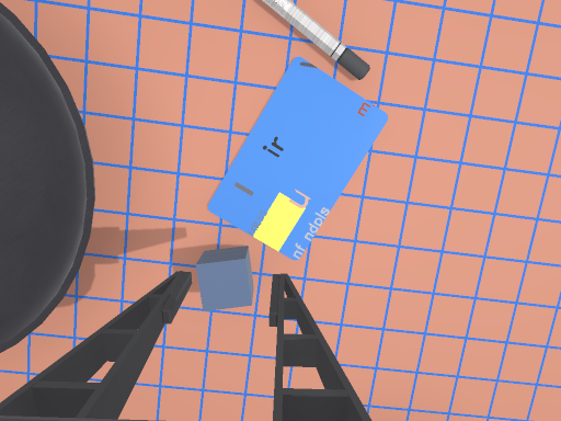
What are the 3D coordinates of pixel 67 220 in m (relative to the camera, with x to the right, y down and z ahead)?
(-0.097, 0.005, 0.165)

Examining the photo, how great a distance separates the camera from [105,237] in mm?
182

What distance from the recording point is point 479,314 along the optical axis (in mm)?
195

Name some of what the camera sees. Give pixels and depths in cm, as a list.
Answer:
- card [297,159]: 17.8 cm
- block [225,279]: 16.4 cm

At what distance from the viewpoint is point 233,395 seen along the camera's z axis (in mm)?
198

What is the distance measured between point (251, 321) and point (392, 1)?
171 millimetres

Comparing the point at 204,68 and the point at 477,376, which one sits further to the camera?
the point at 477,376

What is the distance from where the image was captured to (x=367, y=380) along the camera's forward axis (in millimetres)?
200

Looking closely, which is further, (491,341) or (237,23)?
(491,341)

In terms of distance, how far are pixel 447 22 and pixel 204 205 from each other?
0.145 metres

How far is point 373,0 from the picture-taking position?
0.168m

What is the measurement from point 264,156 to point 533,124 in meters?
0.134

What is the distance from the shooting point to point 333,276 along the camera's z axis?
18.9 cm

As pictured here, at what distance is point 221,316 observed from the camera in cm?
19.1

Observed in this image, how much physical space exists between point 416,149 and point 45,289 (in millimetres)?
185

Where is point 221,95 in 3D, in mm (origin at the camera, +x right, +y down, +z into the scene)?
(-28, -55, 172)

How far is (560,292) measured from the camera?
0.195 m
